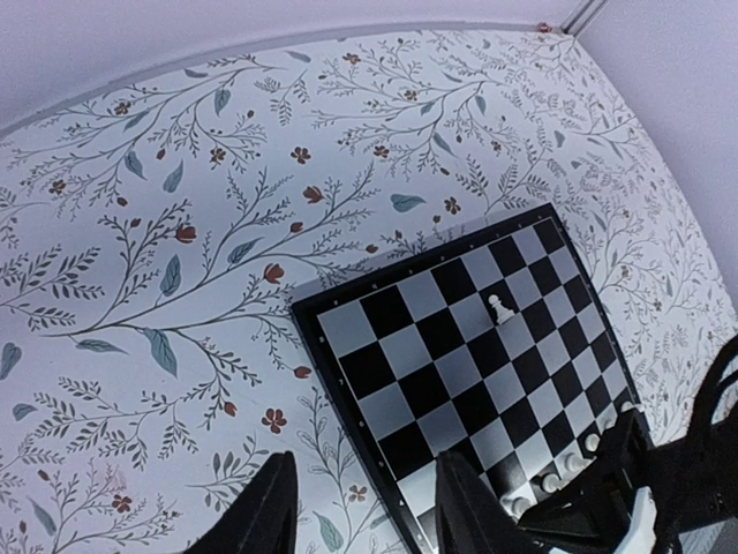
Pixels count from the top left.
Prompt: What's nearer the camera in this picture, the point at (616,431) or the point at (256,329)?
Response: point at (616,431)

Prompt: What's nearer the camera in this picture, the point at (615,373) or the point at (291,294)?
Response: point at (291,294)

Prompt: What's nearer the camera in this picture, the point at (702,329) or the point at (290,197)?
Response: point at (290,197)

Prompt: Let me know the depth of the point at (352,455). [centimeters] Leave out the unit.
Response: 25.7

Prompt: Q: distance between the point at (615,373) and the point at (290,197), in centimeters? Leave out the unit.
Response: 34.7

